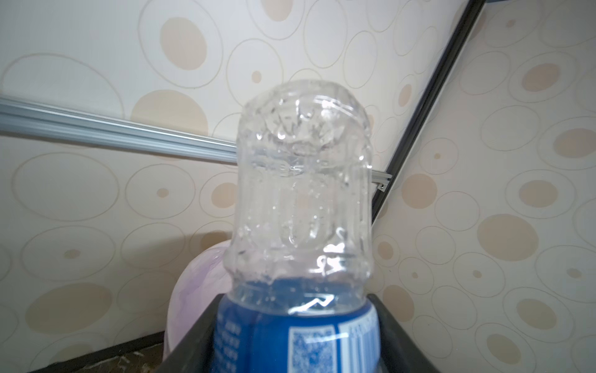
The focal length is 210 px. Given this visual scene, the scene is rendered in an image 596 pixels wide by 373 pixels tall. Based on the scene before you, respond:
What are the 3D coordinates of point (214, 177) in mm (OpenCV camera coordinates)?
(-158, -17, 405)

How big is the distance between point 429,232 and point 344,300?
69.6cm

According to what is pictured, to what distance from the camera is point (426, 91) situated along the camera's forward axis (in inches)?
25.25

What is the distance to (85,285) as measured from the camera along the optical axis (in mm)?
364

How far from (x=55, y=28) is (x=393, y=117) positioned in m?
0.677

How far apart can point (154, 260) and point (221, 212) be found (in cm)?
15.3

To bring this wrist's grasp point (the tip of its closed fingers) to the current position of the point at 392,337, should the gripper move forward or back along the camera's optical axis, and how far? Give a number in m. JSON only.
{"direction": "back", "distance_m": 0.032}

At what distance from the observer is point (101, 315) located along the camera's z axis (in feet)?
1.315

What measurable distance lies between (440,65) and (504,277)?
21.96 inches

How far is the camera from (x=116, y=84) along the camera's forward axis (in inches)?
10.68

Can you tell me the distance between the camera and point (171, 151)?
0.310m

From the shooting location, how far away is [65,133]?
244 mm

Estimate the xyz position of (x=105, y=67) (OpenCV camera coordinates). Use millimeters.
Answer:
(-237, -138, 260)

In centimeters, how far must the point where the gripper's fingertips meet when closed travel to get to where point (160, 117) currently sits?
33.3

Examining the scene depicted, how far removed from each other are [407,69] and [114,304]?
2.769ft

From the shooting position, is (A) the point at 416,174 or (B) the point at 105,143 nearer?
(B) the point at 105,143

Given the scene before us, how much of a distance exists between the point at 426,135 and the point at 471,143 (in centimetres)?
11.8

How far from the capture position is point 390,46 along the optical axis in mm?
490

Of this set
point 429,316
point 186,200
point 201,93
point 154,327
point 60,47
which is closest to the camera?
point 60,47

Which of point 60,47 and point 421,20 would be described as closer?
point 60,47

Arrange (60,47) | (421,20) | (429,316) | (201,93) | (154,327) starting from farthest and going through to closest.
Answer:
(429,316) → (421,20) → (154,327) → (201,93) → (60,47)

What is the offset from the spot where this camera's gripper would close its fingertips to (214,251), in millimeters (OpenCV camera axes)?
(-123, 41, 223)

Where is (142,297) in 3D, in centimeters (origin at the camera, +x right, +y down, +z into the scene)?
(-32.0, 21.7, 43.4)

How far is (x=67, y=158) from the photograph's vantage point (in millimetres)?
280

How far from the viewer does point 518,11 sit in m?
0.515

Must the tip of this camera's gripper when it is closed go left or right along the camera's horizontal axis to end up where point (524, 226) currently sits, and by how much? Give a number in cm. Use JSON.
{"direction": "right", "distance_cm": 53.4}

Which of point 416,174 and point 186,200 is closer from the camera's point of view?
point 186,200
